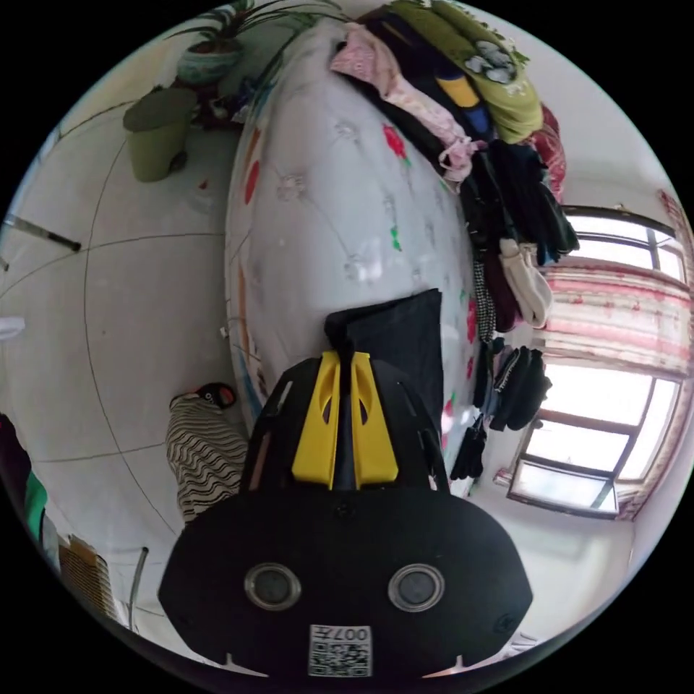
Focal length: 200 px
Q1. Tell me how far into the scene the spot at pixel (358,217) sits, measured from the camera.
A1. about 7.7 inches

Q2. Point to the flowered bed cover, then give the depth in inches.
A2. (326,217), 6.8 inches

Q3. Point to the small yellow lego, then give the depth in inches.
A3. not in view

